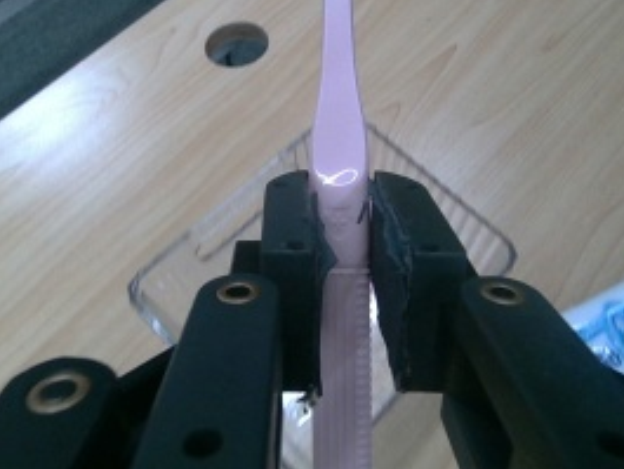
quick check: pixel x=67, y=76 or the box at x=163, y=283 closer to cam? the box at x=163, y=283
Which would the camera see as farther away: pixel x=220, y=373 or the toothbrush handle at x=335, y=128? the toothbrush handle at x=335, y=128
How far is pixel x=227, y=225 from me, looking through this camera? In m, please. No need to be exact. approximately 0.32 metres
